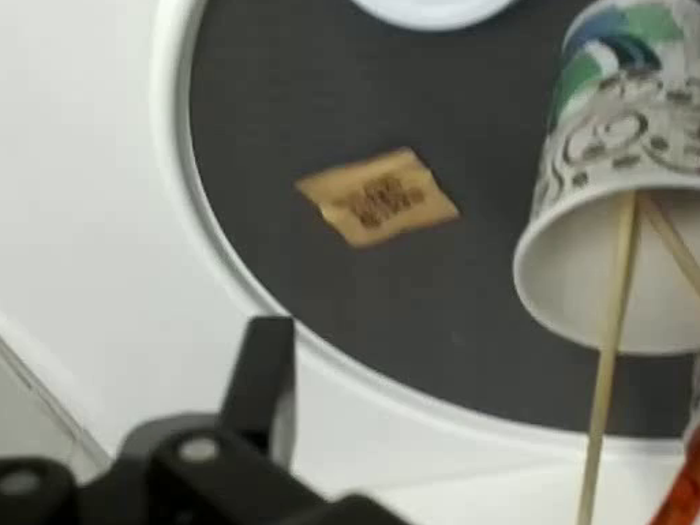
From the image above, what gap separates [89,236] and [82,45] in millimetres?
140

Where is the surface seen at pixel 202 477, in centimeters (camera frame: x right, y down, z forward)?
(-1.6, 2.4, 11.1)

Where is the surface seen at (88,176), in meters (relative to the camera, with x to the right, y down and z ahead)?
(-0.134, -0.044, 0.514)

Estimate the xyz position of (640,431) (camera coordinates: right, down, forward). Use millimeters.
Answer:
(170, 99, 582)

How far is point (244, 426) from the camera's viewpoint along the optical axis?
4.94 inches

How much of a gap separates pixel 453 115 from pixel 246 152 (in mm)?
99

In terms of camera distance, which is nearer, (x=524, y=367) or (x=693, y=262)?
(x=693, y=262)

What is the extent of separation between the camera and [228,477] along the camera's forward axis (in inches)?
4.37

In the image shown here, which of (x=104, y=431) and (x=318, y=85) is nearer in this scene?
(x=318, y=85)

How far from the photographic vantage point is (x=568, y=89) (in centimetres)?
34.7

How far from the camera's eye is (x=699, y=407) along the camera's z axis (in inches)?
15.08

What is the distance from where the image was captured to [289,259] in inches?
20.17

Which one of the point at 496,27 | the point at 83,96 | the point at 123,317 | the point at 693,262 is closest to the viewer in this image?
the point at 693,262

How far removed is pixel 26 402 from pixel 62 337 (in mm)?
75

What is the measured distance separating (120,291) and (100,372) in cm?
10.1

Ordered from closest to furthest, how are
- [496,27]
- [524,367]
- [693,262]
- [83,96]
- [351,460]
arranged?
[693,262], [496,27], [83,96], [524,367], [351,460]

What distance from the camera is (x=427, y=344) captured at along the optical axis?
553mm

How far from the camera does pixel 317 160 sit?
1.488 ft

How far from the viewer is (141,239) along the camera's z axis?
548 millimetres

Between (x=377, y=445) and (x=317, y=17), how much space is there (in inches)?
14.70

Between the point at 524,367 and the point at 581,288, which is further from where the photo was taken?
the point at 524,367

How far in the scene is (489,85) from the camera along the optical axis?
0.405 metres

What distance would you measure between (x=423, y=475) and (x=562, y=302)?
1.292 ft
